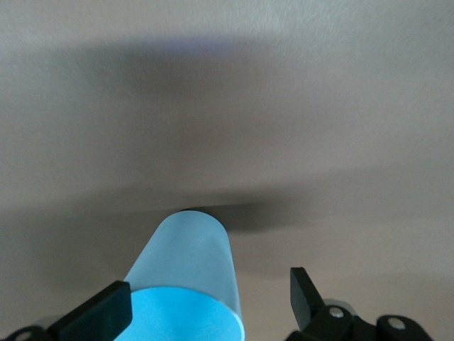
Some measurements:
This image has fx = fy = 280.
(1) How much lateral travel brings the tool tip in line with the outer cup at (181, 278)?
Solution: 1.2 cm to the left.
